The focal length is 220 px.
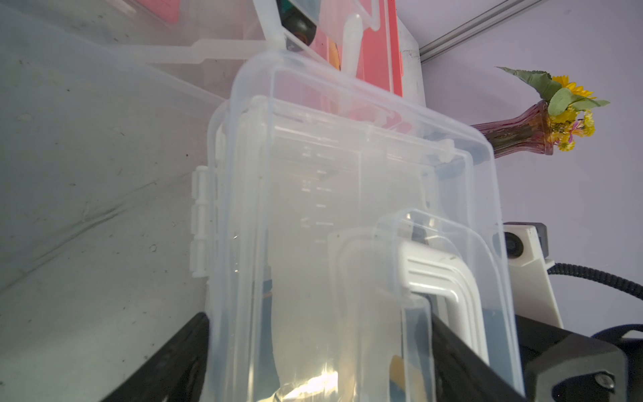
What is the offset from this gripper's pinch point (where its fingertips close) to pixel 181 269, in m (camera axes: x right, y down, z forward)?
(-0.088, -0.007, 0.049)

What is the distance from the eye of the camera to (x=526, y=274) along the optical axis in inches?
7.38

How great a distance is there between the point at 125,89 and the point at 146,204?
0.063 metres

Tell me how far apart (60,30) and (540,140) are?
2.069 feet

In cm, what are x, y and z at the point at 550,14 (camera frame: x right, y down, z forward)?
(54.3, -39.9, 52.3)

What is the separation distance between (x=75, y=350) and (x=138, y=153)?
98 mm

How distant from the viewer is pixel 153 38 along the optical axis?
0.467 ft

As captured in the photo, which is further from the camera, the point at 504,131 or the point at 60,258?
the point at 504,131

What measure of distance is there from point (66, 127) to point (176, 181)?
54mm

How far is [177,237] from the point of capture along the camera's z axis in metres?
0.145

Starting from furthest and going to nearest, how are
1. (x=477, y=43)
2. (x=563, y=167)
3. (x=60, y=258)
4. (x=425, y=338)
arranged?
(x=477, y=43) > (x=563, y=167) > (x=60, y=258) > (x=425, y=338)

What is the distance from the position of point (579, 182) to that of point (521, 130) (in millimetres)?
209

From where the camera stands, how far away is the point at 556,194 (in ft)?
1.686

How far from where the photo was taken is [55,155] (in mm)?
110

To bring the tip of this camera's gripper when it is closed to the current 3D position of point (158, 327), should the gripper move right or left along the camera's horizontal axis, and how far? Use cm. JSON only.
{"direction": "left", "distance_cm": 9.4}

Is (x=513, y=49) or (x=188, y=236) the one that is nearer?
(x=188, y=236)

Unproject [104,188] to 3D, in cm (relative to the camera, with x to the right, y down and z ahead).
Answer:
(-11.5, -0.5, 12.2)

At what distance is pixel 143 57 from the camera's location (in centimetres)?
13.8

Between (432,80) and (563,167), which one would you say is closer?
(563,167)

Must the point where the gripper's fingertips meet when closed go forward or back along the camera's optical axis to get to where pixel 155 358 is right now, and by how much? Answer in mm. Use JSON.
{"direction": "back", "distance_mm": 26}

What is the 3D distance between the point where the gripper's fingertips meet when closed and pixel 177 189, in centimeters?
11.8

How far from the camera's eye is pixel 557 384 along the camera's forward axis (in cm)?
13.1

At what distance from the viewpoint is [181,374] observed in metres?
0.074

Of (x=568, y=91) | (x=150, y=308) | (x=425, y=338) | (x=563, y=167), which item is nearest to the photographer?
(x=425, y=338)

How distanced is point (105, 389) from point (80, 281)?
54 mm

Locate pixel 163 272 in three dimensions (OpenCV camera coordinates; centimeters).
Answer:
(-9.4, 4.3, 13.8)

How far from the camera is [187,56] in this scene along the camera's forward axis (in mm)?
156
